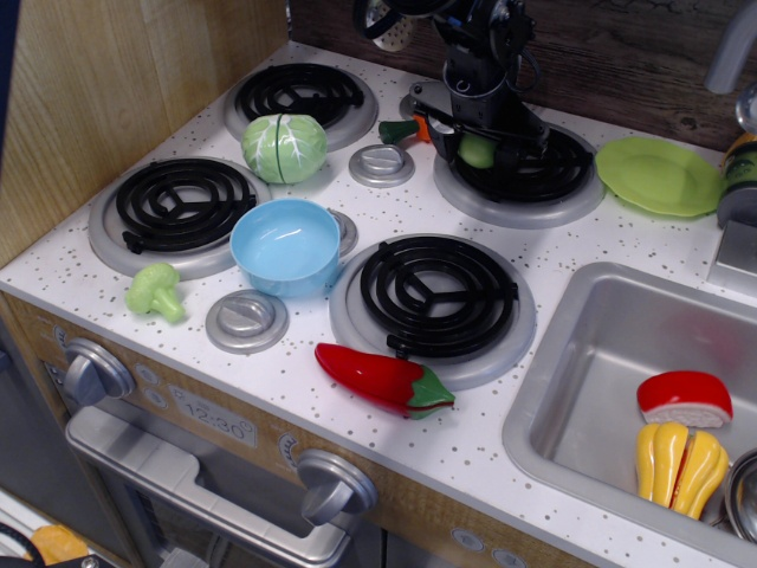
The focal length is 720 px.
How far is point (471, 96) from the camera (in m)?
0.447
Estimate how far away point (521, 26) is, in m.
0.416
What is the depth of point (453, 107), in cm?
48.4
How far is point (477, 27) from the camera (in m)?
0.379
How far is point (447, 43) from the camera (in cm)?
42.8
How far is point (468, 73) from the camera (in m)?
0.441
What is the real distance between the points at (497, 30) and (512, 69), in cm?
9.0
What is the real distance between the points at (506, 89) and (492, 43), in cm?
8.8
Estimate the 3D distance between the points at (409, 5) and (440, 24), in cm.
9.6
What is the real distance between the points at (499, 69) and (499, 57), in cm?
3.3
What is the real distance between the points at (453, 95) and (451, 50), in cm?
4.3
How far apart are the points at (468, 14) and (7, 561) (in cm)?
31.4
